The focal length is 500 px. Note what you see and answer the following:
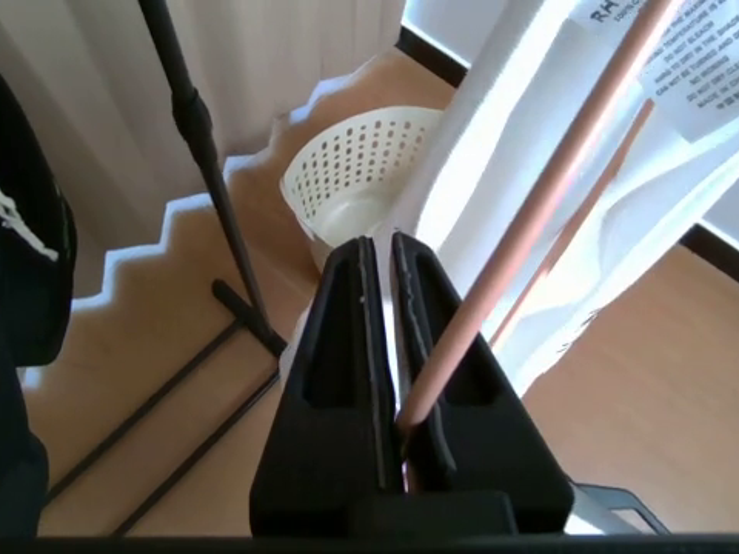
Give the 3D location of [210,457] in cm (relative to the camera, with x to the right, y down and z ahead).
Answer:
(-35.7, 40.4, 110.7)

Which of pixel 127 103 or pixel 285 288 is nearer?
pixel 127 103

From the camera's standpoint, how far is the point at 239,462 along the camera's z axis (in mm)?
1110

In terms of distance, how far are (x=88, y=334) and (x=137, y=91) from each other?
1.965 ft

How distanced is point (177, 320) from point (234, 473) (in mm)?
391

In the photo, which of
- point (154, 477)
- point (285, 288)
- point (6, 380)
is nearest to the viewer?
point (6, 380)

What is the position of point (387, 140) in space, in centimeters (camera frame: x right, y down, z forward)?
(4.0, -32.9, 121.9)

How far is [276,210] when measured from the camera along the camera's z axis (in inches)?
54.27

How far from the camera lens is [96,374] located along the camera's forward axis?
115.3cm

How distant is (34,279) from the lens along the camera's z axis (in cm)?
48.9

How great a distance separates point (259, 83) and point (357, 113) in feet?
1.225

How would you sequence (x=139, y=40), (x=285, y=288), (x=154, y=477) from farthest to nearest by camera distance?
(x=285, y=288), (x=154, y=477), (x=139, y=40)

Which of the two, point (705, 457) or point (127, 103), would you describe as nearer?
point (127, 103)

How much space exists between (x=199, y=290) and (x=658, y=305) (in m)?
1.176

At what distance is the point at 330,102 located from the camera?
153.7 cm

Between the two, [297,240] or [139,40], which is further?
[297,240]

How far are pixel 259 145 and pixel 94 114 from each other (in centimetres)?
56.2

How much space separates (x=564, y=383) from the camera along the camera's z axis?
1.231 m

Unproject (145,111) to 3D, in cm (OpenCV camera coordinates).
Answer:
(-46.2, -34.1, 101.2)

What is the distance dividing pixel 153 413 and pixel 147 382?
0.075 meters

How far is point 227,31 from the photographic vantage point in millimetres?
1028

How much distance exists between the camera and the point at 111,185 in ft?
3.291

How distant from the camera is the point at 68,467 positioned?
3.509ft
